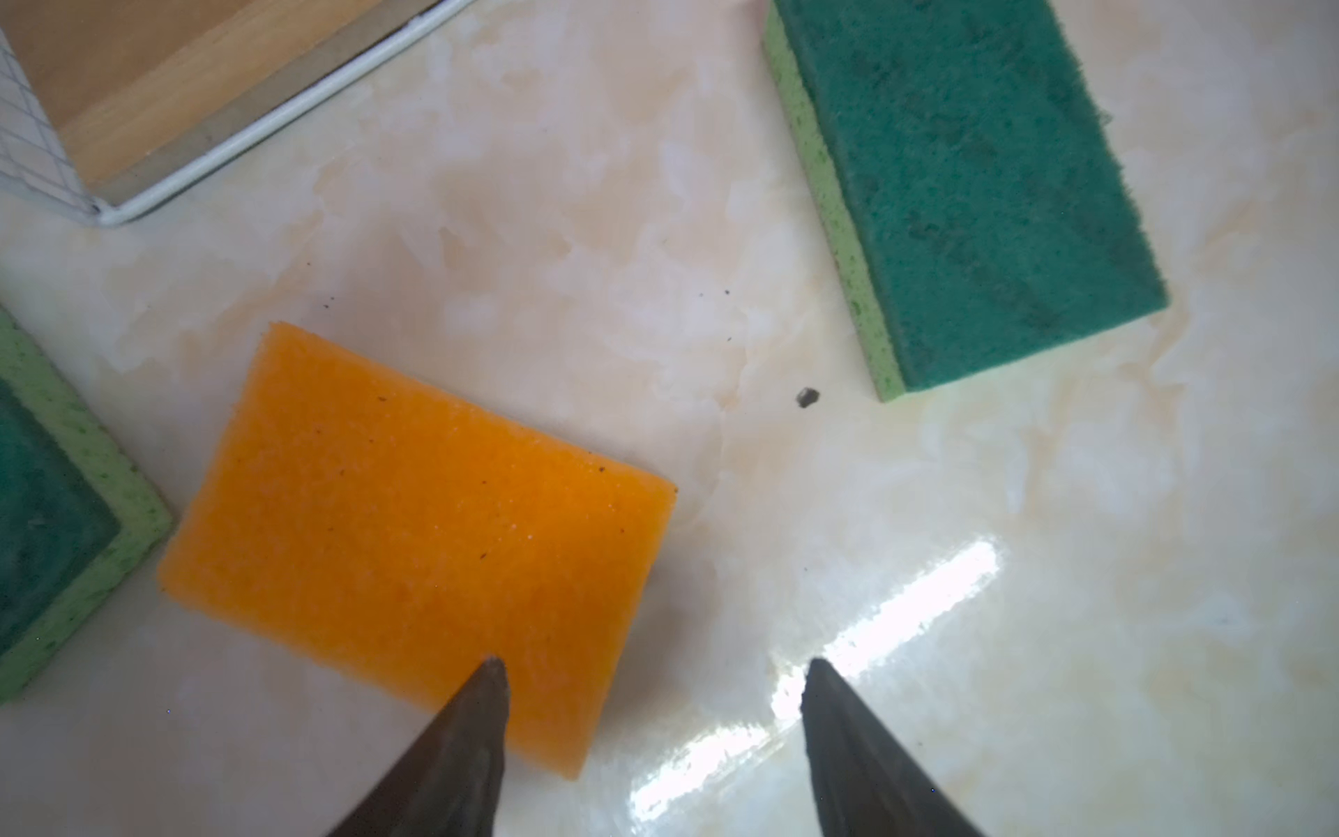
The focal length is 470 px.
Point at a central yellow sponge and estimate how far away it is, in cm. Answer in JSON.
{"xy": [397, 533], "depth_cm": 12.2}
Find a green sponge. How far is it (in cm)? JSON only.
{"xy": [978, 213], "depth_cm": 12.2}
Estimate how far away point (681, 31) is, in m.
0.150
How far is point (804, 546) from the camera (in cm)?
13.5
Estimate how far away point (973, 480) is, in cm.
13.6
